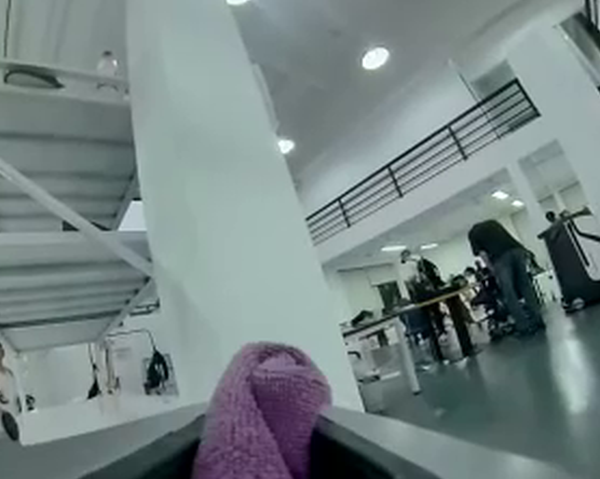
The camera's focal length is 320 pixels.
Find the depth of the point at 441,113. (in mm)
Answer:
around 5784 millimetres
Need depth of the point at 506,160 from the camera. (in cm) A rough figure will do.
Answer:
around 490 centimetres
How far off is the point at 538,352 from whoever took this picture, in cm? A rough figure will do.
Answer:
around 243 centimetres
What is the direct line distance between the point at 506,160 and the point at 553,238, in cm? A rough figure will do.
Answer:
around 211 centimetres
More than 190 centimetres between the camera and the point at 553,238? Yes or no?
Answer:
yes
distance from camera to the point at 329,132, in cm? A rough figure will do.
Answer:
around 723 centimetres
